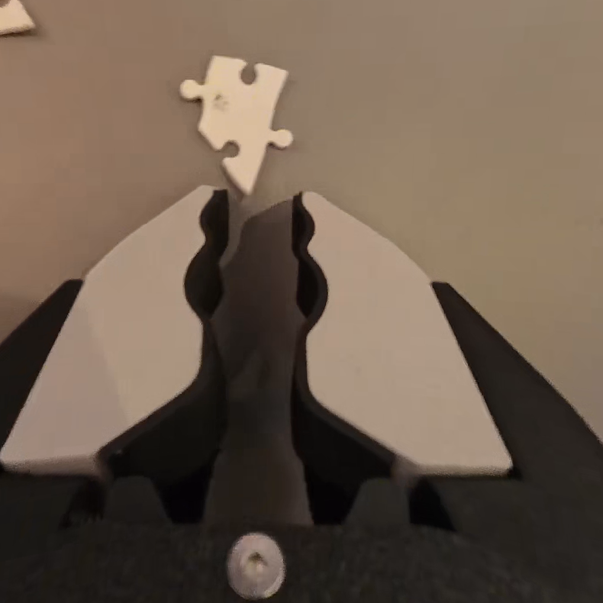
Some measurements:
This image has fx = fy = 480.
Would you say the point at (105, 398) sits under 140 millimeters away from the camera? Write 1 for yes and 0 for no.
1

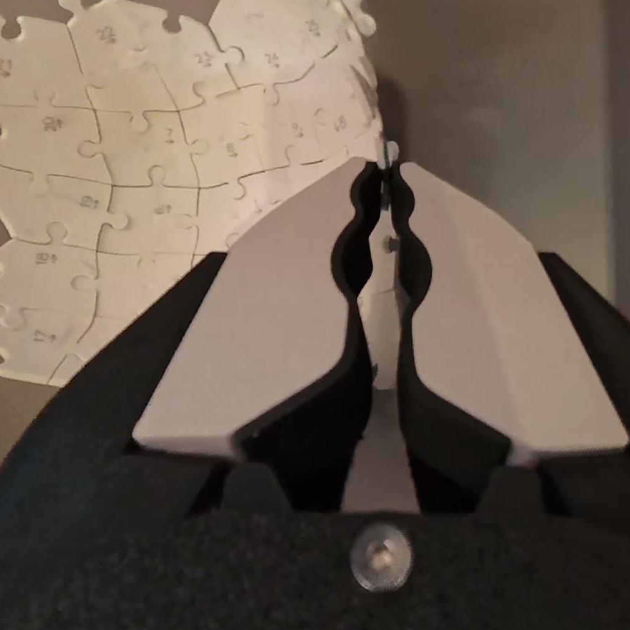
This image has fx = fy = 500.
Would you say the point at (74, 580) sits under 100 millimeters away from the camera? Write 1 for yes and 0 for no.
1

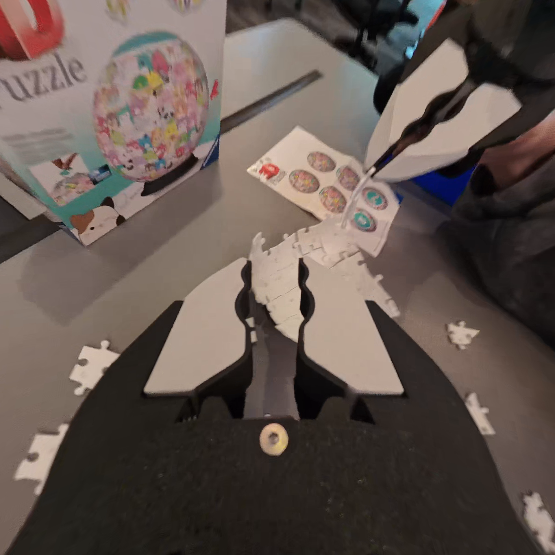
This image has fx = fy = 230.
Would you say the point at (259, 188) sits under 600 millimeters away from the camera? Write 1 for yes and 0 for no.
1

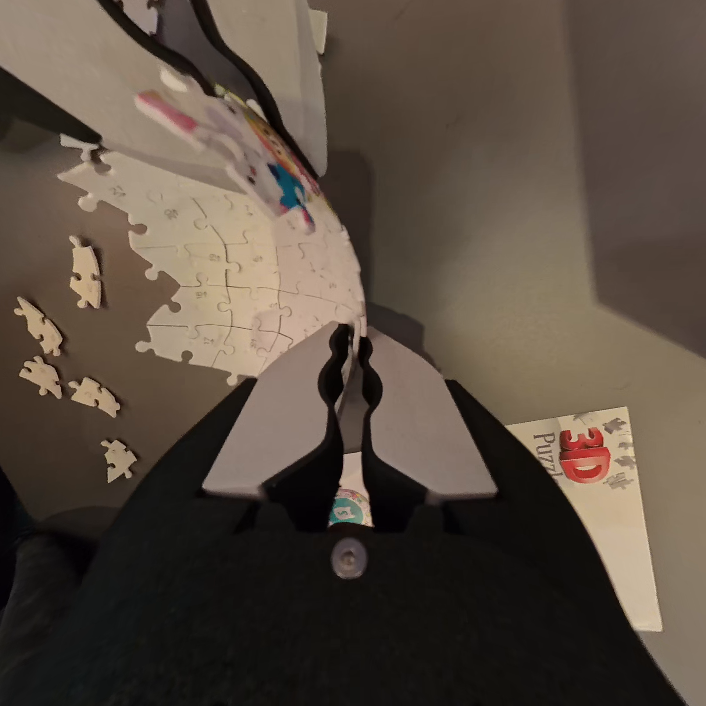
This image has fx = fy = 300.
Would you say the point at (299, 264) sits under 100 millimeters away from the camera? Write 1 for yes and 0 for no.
0

